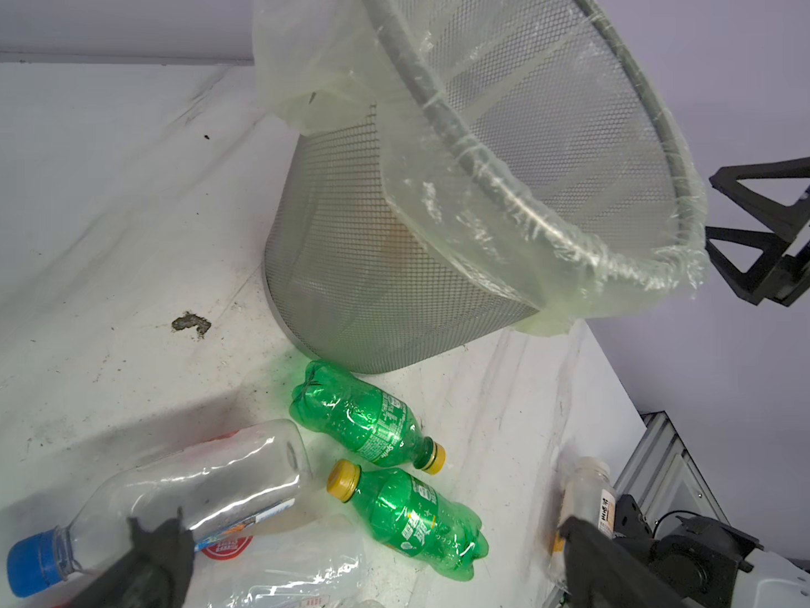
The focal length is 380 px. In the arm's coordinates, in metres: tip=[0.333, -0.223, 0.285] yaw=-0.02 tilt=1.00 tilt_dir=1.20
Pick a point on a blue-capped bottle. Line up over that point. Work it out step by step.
Blue-capped bottle: pixel (236, 478)
Going straight down, the gripper lands at: (242, 526)
Gap right in the picture: about -0.010 m
Gap up in the picture: about 0.029 m
Picture right, in the arm's axes = (cos(yaw), sin(yaw)) = (cos(-0.02), sin(-0.02)) = (1.000, -0.020)
Picture up, in the arm's axes = (-sin(yaw), cos(yaw)) = (0.020, 1.000)
Move = gap right * picture right + gap up * picture up = -0.010 * (1.000, -0.020) + 0.029 * (0.020, 1.000) = (-0.009, 0.029) m
Goal = tip + move = (0.333, -0.223) + (-0.009, 0.029) = (0.324, -0.194) m
Distance to move = sqrt((-0.009)^2 + 0.029^2) = 0.030 m
Already lined up (within 0.02 m)? 0.030 >= 0.02, so no
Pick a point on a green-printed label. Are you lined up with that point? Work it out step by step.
Green-printed label: pixel (384, 439)
Going straight down, the gripper lands at: (242, 526)
Gap right in the picture: about 0.113 m
Gap up in the picture: about 0.064 m
Picture right, in the arm's axes = (cos(yaw), sin(yaw)) = (cos(-0.02), sin(-0.02)) = (1.000, -0.020)
Picture up, in the arm's axes = (-sin(yaw), cos(yaw)) = (0.020, 1.000)
Move = gap right * picture right + gap up * picture up = 0.113 * (1.000, -0.020) + 0.064 * (0.020, 1.000) = (0.114, 0.062) m
Goal = tip + move = (0.333, -0.223) + (0.114, 0.062) = (0.447, -0.161) m
Distance to move = sqrt(0.114^2 + 0.062^2) = 0.130 m
Lined up (within 0.02 m)? 0.130 >= 0.02, so no
